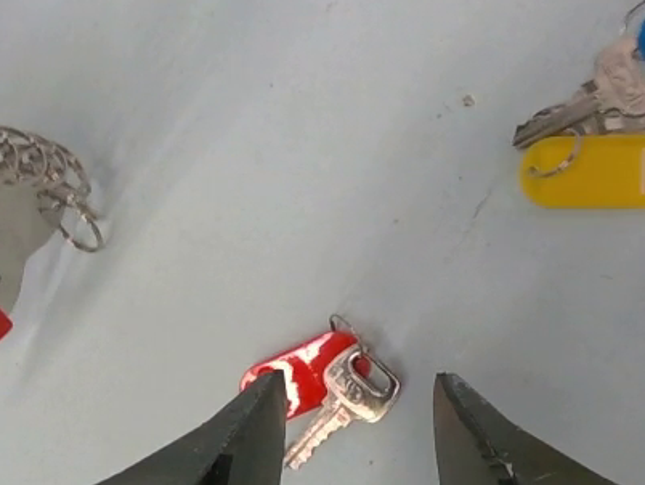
If the photo were rotated 360 degrees, which side would the yellow-tagged key at pixel (592, 171) end up on, right or left?
=> right
Rotate this picture by 180°. Which side is the red-tagged key at pixel (304, 363) on relative to the yellow-tagged key at pixel (592, 171), left or right?
=> right
With a dark bar growing down from the image's top, would the red-tagged key at pixel (304, 363) stay uncovered longer than the yellow-tagged key at pixel (592, 171)?
=> yes
